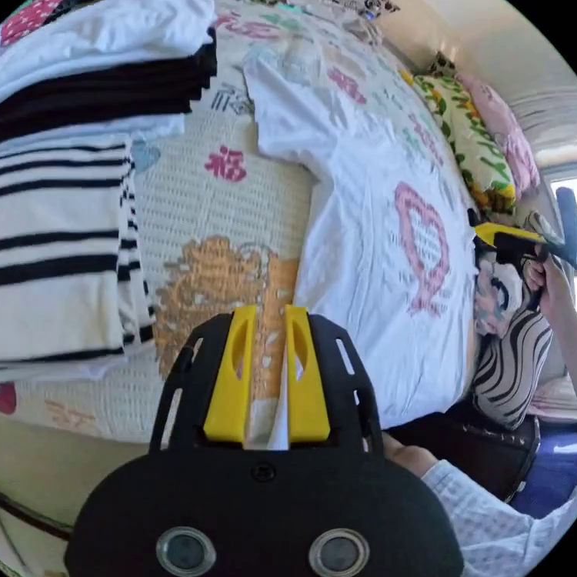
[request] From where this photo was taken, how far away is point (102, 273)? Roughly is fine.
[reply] Estimated at 10 cm.
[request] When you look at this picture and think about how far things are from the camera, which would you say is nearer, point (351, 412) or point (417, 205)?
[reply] It's point (351, 412).
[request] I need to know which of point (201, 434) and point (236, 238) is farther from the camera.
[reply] Point (236, 238) sits farther back.
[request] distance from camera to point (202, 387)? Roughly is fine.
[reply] Looks like 7 cm.
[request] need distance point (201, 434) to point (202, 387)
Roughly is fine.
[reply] Somewhere around 2 cm.
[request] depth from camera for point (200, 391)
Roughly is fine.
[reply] About 7 cm.
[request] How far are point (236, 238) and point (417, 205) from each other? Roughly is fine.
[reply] 41 cm
